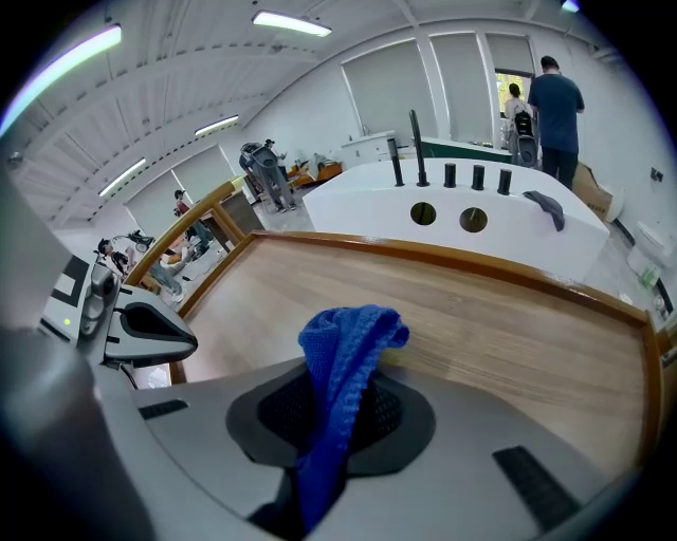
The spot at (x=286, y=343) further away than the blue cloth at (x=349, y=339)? Yes
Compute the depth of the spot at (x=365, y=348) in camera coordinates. 7.6 centimetres
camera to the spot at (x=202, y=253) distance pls 320.0 centimetres
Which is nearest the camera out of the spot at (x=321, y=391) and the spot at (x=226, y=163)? The spot at (x=321, y=391)
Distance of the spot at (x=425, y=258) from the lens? 13.6 centimetres
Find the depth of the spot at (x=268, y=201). 345.1 centimetres
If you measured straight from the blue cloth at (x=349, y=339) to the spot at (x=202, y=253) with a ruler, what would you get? 451.4 centimetres
